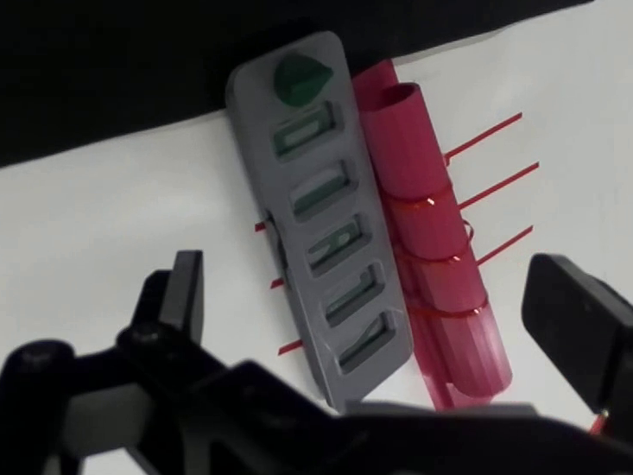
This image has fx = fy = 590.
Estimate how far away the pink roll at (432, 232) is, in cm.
24.1
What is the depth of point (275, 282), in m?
0.231
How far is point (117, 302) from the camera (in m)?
0.198
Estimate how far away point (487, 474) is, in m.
0.076
